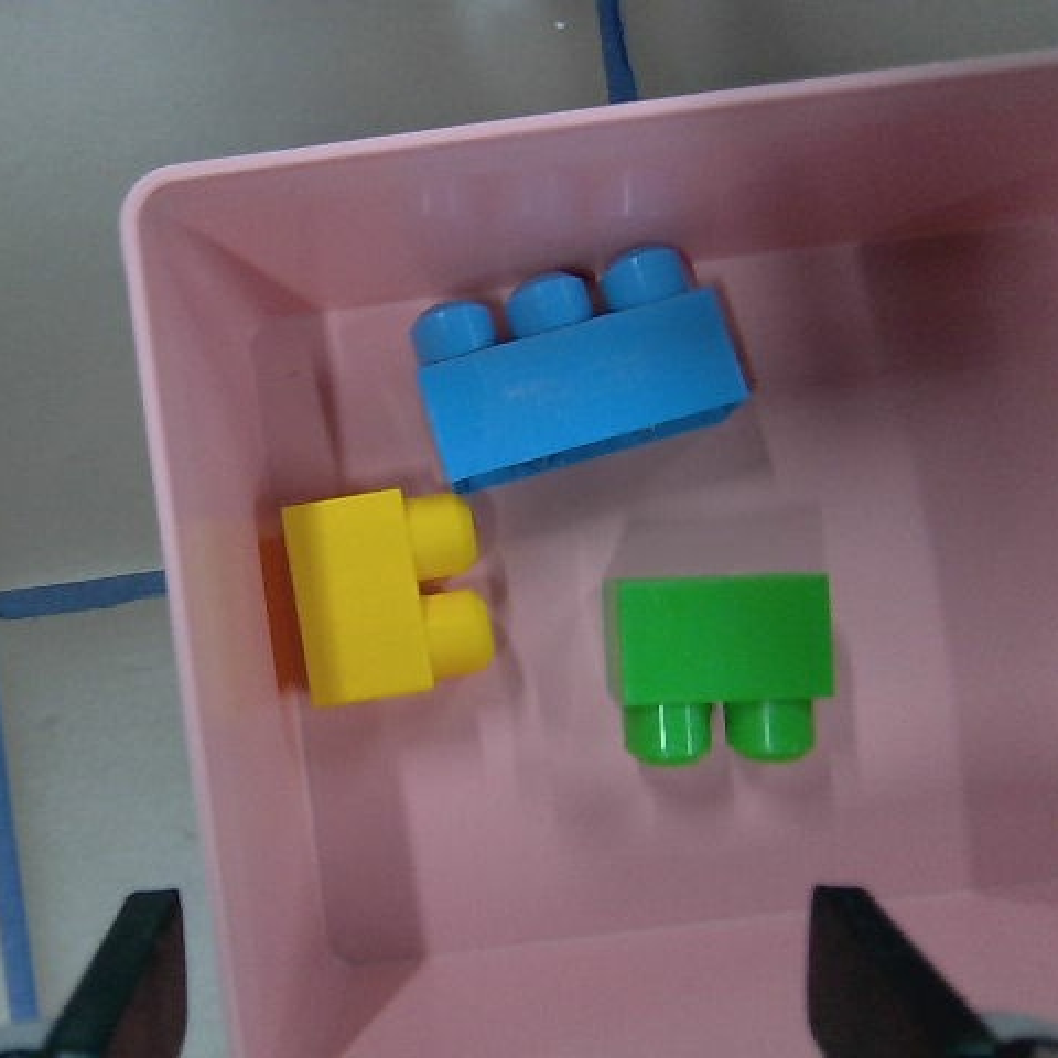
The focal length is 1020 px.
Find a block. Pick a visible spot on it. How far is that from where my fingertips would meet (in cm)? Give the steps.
Where the fingertips would meet: at (501, 899), depth ≈ 16.0 cm
Block: at (380, 640), depth ≈ 31.1 cm
Ahead = object depth - fingertip depth = 31.1 - 16.0 = 15.1 cm
Right of the fingertips ≈ -2.5 cm
Down from the fingertips ≈ -2.5 cm
Straight-line distance = sqrt(ahead^2 + right^2 + down^2) = sqrt(15.1^2 + (-2.5)^2 + (-2.5)^2) = 15.5 cm
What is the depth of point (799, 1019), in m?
0.27
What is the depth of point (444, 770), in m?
0.34
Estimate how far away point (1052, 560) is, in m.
0.34
